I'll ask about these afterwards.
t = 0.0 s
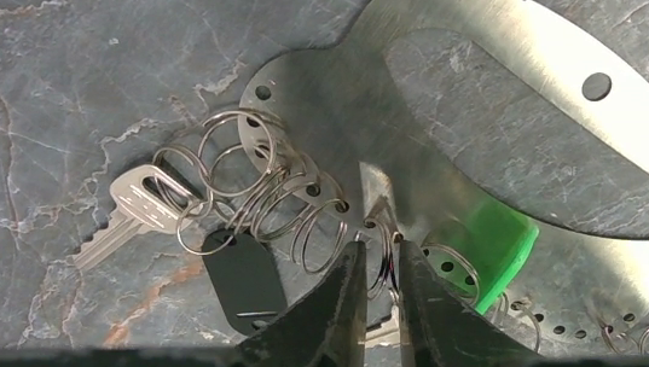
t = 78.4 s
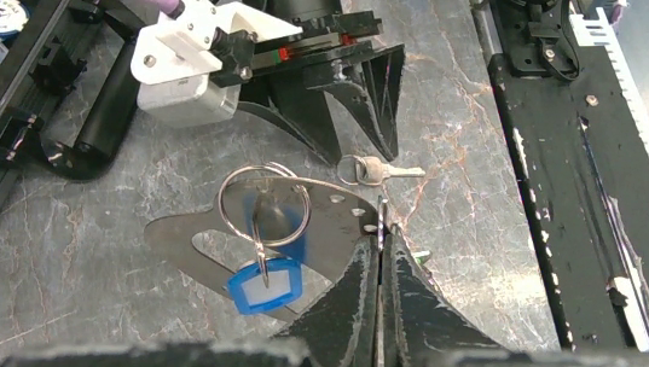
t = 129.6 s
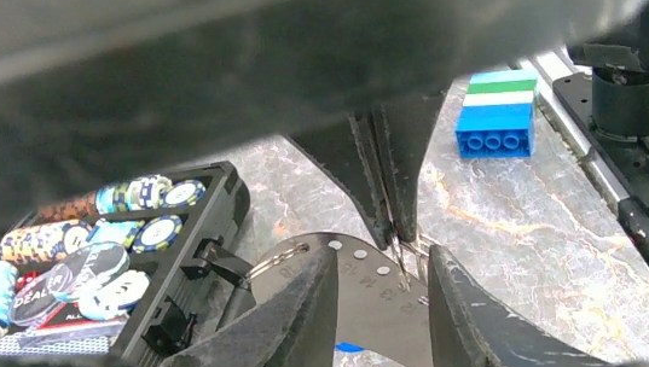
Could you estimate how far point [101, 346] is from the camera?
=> ~14.6 in
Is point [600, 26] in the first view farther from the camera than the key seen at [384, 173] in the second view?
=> nope
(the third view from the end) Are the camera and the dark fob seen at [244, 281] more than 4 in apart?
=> yep
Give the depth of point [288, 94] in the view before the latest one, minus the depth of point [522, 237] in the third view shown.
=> -2.1 in
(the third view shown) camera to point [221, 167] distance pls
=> ~19.0 in
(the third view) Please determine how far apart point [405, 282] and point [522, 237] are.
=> ~9.8 in
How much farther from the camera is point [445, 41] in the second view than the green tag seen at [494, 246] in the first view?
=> 11.9 in
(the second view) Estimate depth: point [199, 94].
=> ~9.1 in
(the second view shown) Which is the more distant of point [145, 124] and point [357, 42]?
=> point [145, 124]
